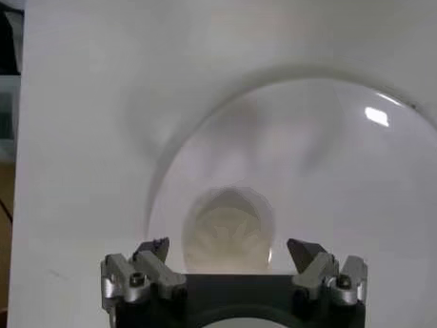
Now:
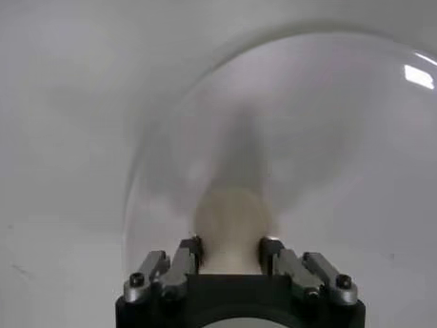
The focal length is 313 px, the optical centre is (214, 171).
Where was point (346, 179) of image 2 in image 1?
[323, 194]
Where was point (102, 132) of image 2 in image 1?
[123, 156]
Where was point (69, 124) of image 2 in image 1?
[95, 150]
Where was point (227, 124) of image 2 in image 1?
[226, 150]
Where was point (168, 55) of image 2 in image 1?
[178, 94]
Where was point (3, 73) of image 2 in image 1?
[40, 109]
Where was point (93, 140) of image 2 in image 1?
[116, 164]
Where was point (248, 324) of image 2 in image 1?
on the gripper
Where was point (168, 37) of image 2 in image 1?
[177, 79]
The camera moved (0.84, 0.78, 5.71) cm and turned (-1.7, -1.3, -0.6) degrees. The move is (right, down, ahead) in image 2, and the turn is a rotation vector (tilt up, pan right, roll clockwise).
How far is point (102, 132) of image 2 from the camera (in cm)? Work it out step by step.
Same point in image 1: (123, 156)
Lens distortion: small
Corrected for the turn = (123, 156) rotated by (1.7, 1.3, 0.6) degrees = (131, 146)
Disparity in x = 131 - 102 = 29 px
Pixels from centre = 131 - 214 = -83 px
Depth = (focal length * move right - pixels from centre * move ahead) / disparity = (313 * 0.84 - (-83) * 5.71) / 29 = (262.92 - (-473.93)) / 29 = 736.85 / 29 = 25.4 cm
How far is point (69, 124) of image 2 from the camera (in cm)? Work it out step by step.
Same point in image 1: (95, 150)
Lens distortion: small
Corrected for the turn = (95, 150) rotated by (1.7, 1.3, 0.6) degrees = (103, 140)
Disparity in x = 103 - 69 = 34 px
Pixels from centre = 103 - 214 = -111 px
Depth = (focal length * move right - pixels from centre * move ahead) / disparity = (313 * 0.84 - (-111) * 5.71) / 34 = (262.92 - (-633.81)) / 34 = 896.73 / 34 = 26.4 cm
